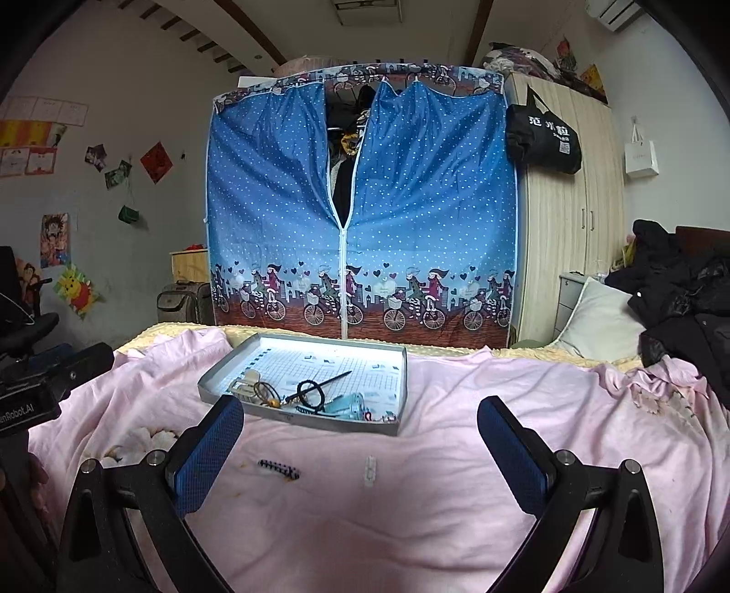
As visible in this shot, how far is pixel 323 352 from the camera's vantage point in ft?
2.02

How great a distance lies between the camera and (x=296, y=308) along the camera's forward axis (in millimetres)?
1287

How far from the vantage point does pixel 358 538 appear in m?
0.20

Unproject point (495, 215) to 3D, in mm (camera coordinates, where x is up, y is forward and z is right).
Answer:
(436, 1036, 573)

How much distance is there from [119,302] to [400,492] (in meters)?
2.48

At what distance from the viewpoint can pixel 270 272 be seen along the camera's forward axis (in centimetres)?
126.1

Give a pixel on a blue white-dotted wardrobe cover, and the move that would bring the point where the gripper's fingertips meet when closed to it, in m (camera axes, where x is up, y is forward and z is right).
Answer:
(434, 205), offset (0.502, 0.938, 0.302)

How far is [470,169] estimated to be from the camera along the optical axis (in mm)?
1008

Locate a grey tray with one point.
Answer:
(397,392)

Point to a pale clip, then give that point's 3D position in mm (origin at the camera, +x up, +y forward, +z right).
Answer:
(369,470), at (-185, 307, 11)

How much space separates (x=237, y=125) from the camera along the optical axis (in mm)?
1110

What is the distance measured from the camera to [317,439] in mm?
358

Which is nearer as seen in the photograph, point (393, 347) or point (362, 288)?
point (393, 347)

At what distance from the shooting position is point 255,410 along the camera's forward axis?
0.40 meters

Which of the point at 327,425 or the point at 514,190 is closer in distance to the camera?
the point at 327,425

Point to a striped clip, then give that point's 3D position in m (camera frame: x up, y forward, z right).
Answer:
[278, 468], at (-0.185, 0.299, -0.101)

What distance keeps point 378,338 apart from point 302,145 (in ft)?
3.14

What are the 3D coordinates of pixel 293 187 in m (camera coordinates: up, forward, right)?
(0.595, 1.152, -0.306)

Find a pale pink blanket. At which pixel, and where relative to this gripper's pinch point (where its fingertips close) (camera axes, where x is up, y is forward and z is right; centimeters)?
(456, 478), offset (-15.4, 15.1, 11.2)

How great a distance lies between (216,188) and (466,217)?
123.1 cm

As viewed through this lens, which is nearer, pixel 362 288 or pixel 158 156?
pixel 362 288

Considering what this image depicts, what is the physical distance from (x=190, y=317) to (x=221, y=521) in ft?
4.69
